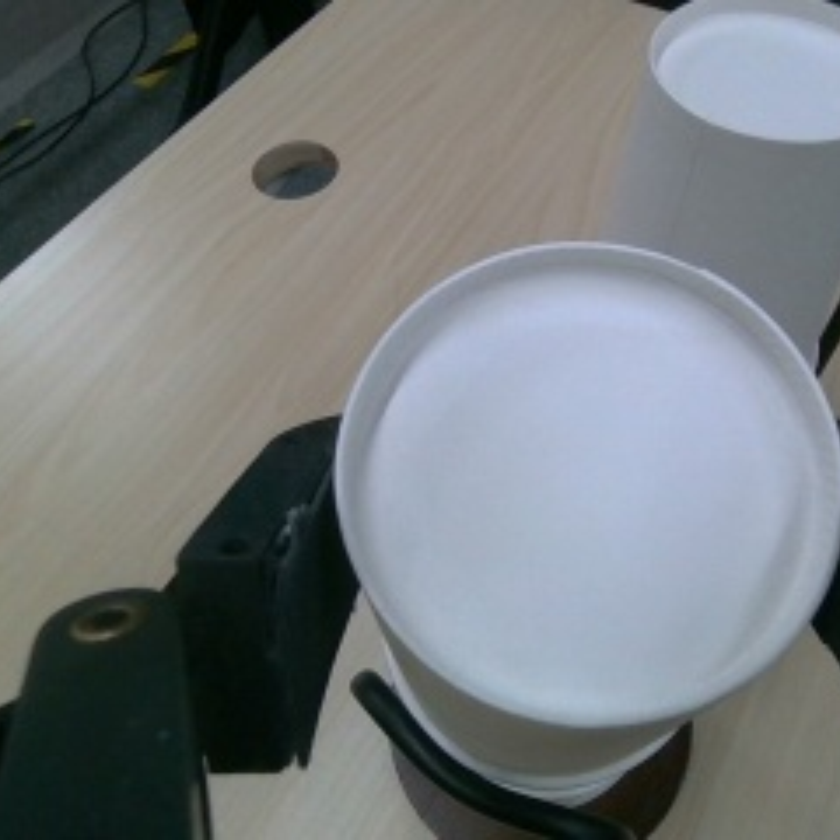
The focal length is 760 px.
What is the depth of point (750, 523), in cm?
8.1
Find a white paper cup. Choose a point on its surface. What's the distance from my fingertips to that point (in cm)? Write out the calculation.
Where the fingertips would meet: at (570, 464), depth ≈ 11.2 cm
White paper cup: at (589, 467), depth ≈ 8.3 cm
Forward = object depth - fingertip depth = 8.3 - 11.2 = -2.9 cm
Right of the fingertips ≈ -0.1 cm
Down from the fingertips ≈ -0.1 cm
Straight-line distance = √(forward² + right² + down²) = √((-2.9)² + (-0.1)² + (-0.1)²) = 2.9 cm
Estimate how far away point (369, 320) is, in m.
0.38
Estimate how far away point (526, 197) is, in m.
0.42
